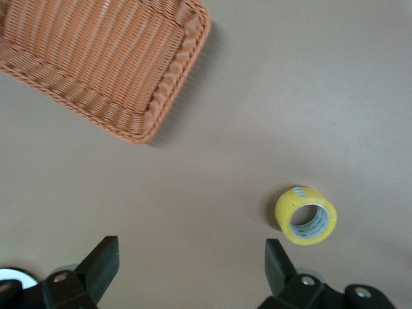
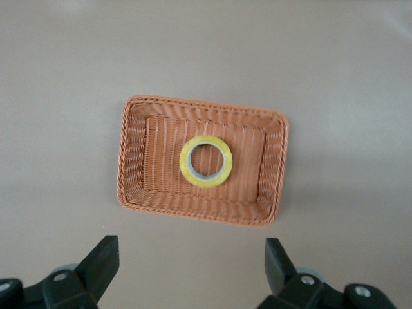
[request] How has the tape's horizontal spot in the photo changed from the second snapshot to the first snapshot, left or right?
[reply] right
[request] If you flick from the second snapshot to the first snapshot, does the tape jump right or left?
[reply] right
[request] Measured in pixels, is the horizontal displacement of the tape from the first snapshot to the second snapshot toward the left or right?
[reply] left
